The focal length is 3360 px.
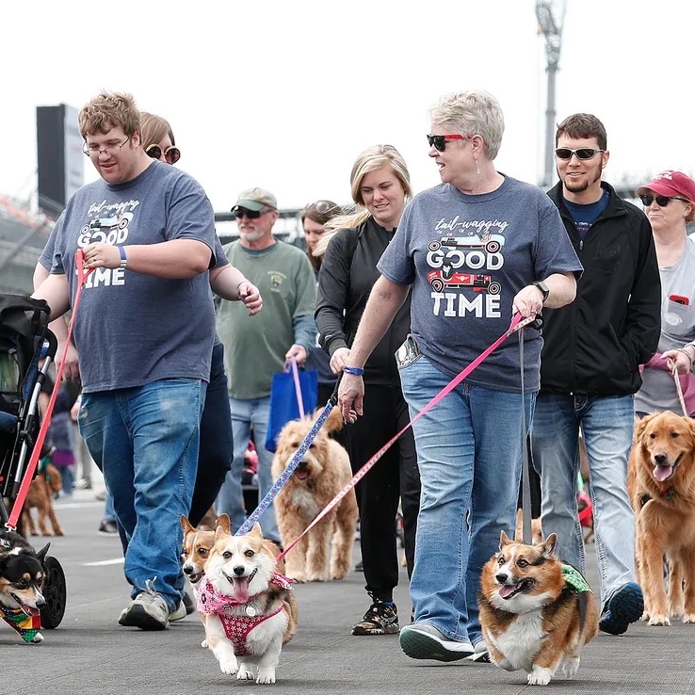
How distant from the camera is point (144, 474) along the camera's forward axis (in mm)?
15331

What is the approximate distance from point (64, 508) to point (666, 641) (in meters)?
29.5

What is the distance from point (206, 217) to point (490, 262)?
3227 millimetres

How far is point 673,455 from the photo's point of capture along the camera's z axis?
1656cm

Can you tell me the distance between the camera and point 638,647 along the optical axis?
14.3 m

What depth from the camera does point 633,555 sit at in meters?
14.9

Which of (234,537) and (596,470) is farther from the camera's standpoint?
(596,470)

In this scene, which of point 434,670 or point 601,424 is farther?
point 601,424

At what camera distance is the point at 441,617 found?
41.8ft

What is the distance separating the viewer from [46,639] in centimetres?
1461

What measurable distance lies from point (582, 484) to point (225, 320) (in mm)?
9818

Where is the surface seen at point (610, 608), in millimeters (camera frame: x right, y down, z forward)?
(1141, 1133, 14548)

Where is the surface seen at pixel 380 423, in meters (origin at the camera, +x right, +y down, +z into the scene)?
(0.15, 0.34, 15.24)

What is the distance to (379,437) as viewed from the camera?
50.1 feet

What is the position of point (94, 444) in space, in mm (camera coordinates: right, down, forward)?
(-1191, 455, 15816)

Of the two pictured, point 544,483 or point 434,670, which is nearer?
point 434,670

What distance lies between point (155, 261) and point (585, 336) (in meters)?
1.98

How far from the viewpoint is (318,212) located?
2168cm

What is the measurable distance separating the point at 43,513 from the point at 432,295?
796 inches

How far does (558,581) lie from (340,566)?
10738mm

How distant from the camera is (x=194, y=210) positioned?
15316 millimetres
